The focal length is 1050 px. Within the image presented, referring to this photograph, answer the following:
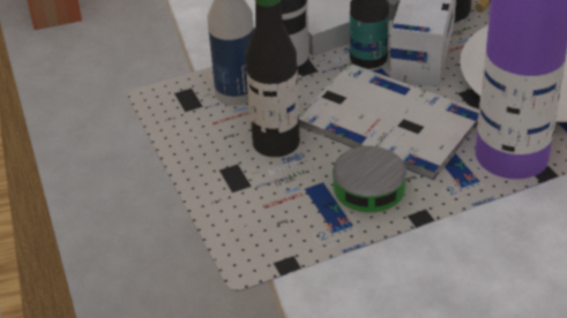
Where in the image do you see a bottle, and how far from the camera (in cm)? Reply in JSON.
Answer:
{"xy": [368, 23], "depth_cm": 136.2}

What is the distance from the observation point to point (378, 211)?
1.207 m

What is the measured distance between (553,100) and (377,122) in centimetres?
22.9

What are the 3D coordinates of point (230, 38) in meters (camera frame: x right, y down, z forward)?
(-0.066, -0.150, 1.293)

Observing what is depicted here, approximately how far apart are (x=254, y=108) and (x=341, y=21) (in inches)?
9.93

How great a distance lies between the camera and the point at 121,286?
220.7 centimetres

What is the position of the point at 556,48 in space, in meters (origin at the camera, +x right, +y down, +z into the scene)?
(0.292, -0.118, 1.122)

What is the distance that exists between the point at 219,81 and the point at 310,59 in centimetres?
15.1

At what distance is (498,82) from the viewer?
3.821 ft

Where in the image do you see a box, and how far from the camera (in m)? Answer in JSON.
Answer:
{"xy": [423, 29], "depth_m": 1.330}

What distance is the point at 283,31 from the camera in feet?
3.899

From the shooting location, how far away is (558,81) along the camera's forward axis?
116.3 centimetres

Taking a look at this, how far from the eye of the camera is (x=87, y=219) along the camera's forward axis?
7.730 feet

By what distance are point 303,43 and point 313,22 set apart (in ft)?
0.211

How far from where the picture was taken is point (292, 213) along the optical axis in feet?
3.991

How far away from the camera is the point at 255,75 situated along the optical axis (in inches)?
47.64
